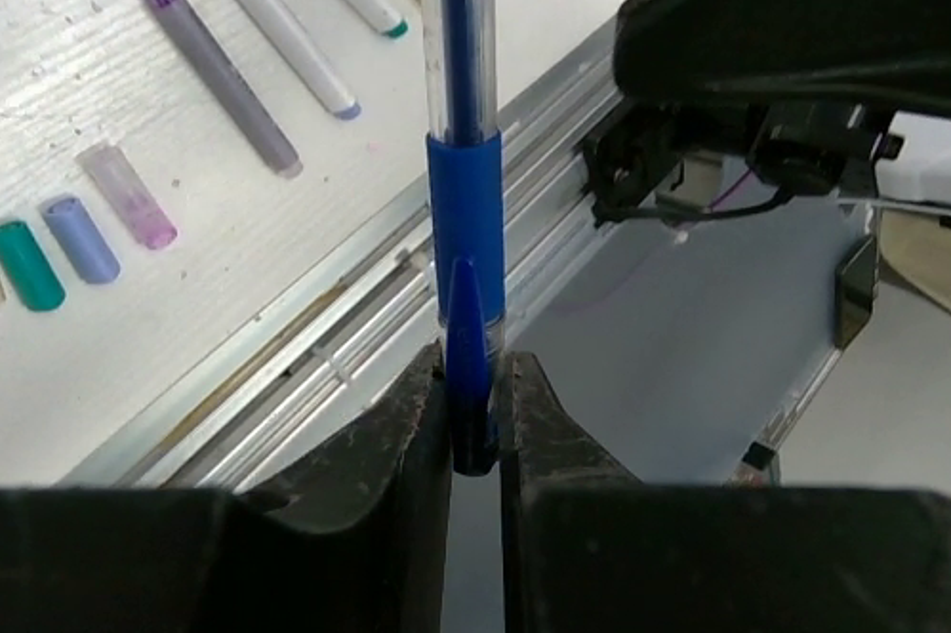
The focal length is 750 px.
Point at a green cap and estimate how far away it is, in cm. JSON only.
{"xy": [23, 264], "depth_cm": 24.7}
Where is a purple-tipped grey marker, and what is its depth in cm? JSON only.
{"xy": [185, 27], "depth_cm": 26.0}
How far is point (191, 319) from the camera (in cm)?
30.6
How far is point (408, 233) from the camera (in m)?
0.380
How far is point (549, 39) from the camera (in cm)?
40.3
